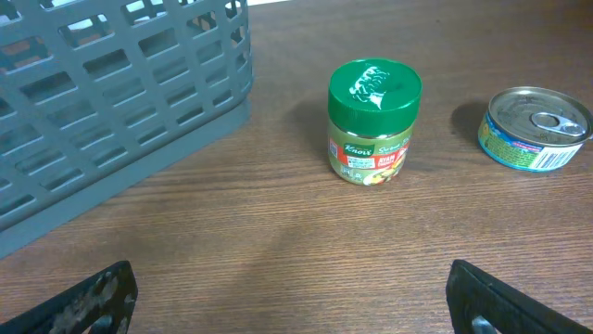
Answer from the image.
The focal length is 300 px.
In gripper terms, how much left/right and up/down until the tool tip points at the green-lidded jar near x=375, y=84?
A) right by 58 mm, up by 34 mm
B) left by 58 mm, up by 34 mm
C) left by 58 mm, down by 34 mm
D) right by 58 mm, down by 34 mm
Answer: A
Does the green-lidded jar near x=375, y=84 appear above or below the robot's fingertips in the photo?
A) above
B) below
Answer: A
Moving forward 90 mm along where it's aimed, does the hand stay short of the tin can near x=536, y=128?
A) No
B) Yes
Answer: B
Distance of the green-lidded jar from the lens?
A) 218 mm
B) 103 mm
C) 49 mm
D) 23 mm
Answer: A
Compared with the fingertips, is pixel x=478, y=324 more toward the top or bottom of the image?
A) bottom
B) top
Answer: A
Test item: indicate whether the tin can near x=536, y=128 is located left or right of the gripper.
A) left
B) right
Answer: B
